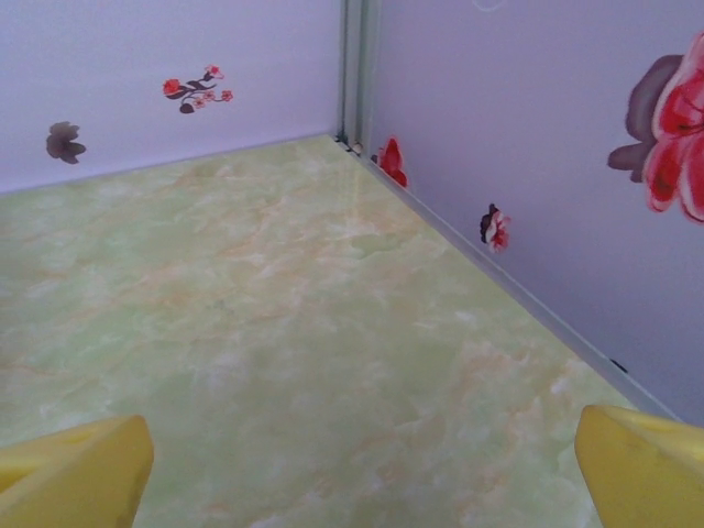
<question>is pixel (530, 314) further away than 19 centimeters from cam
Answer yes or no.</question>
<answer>Yes</answer>
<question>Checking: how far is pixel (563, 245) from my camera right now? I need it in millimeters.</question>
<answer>The depth is 336 millimeters.</answer>
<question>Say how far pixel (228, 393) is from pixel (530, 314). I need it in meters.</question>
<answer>Estimated: 0.205 meters.</answer>
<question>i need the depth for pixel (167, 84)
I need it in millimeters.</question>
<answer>I'd estimate 431 millimeters.</answer>
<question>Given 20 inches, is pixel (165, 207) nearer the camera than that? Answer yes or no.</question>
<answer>Yes</answer>
